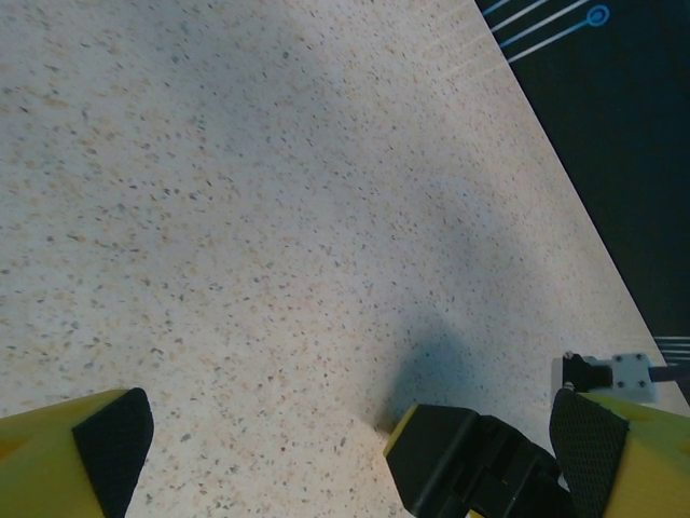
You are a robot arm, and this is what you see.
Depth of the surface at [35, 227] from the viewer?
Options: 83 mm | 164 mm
164 mm
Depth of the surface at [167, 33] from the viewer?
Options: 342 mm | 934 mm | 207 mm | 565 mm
207 mm
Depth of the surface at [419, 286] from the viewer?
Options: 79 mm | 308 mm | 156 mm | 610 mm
308 mm
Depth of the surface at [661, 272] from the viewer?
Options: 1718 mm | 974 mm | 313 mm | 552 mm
552 mm
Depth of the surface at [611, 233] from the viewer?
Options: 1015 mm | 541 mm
541 mm
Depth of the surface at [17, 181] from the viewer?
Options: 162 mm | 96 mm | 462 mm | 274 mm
162 mm
